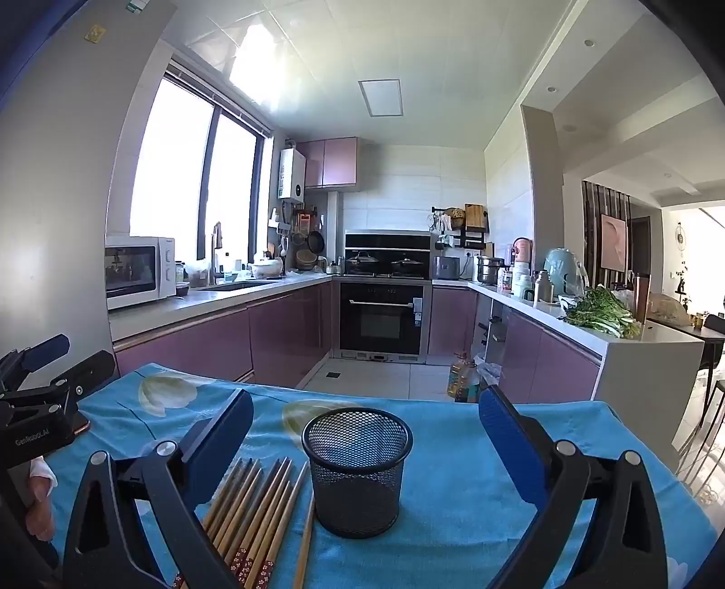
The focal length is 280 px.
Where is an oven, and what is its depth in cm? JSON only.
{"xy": [381, 316], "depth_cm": 253.3}
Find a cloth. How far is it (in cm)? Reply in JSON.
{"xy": [461, 520], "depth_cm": 20.1}
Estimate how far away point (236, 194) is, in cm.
205.3
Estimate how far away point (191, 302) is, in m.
0.877
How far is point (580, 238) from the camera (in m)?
2.569
